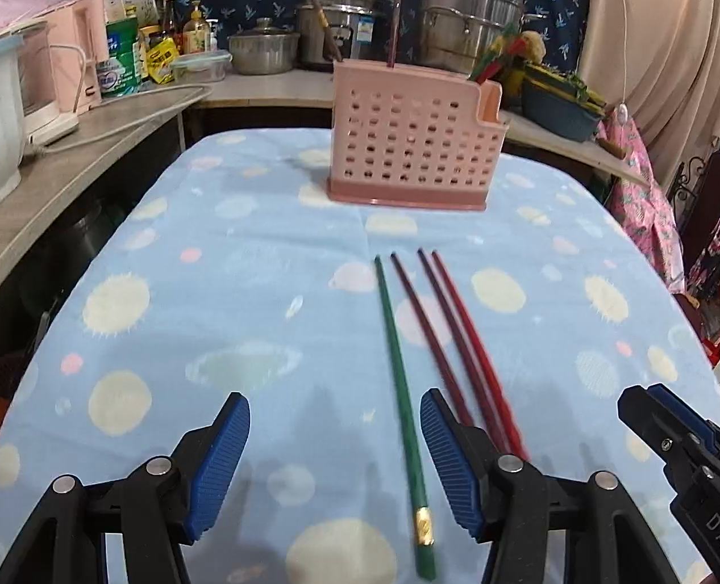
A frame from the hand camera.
Prompt: What's the distance from my viewpoint to the cluttered wooden counter at <65, 163>? A rough figure will do.
Response: The depth is 11 inches.

Prompt: Compare point <460, 324> with the pink perforated utensil holder at <412, 146>: which one is closer to the camera?
Response: Should be point <460, 324>.

Prompt: So is the pale blue cloth at <230, 288> further from the camera than 4.6 inches, would you say?
Response: Yes.

Prompt: quick q: the green chopstick at <403, 413> under 4 inches from the cam?
Response: No.

Prompt: Point <432, 540> is how far from the camera? A rough figure will do.
Response: Its depth is about 6 inches.

Prompt: delta depth point <338, 5> vs point <48, 445>? A rough figure will do.
Response: It's 20 inches farther away.

Prompt: I'm wondering how far the pale blue cloth at <230, 288> is from the green chopstick at <403, 413>. A rough figure will do.
Response: I'd say 6 inches.

